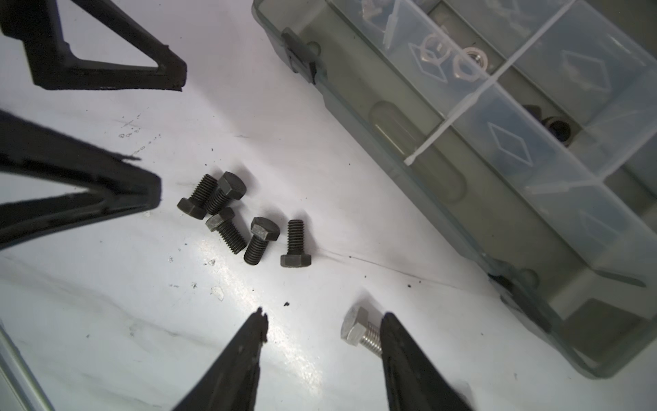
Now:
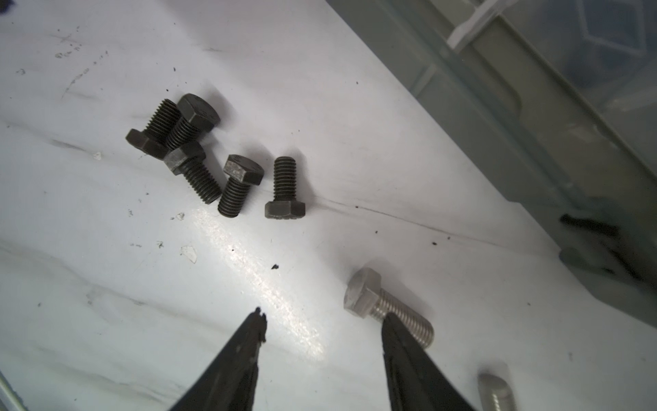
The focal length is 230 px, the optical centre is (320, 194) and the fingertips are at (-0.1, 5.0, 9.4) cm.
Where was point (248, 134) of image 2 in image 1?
[267, 199]
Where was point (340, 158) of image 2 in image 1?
[337, 220]
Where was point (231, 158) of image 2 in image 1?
[256, 221]
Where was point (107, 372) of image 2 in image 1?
[142, 395]
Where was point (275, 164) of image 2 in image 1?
[289, 225]
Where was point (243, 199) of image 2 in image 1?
[263, 251]
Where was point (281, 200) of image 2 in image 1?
[293, 254]
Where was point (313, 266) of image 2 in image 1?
[316, 304]
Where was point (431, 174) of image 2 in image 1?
[405, 233]
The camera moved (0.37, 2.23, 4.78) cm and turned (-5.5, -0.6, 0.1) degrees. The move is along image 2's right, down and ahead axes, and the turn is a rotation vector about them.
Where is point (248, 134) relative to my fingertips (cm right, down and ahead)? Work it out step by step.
Same point in image 1: (267, 199)
Lens distortion: small, but non-square pixels can throw off triangulation
Depth by eye ≈ 15.0 cm
Right of the camera ≈ -4.7 cm
Down from the camera ≈ -3.6 cm
From the fingertips = (right, down, depth) - fingertips = (-4.7, -3.6, 15.0) - (-0.1, 5.0, 9.4) = (-4.6, -8.6, 5.6) cm
Is that point where the fingertips would close? no
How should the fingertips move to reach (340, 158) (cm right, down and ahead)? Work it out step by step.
Same point in image 1: (337, 220)
Lens distortion: small, but non-square pixels can throw off triangulation
Depth by eye ≈ 14.3 cm
Right of the camera ≈ 1.2 cm
Down from the camera ≈ -2.0 cm
From the fingertips = (right, down, depth) - fingertips = (1.2, -2.0, 14.3) - (-0.1, 5.0, 9.4) = (1.3, -7.0, 4.9) cm
Is that point where the fingertips would close? no
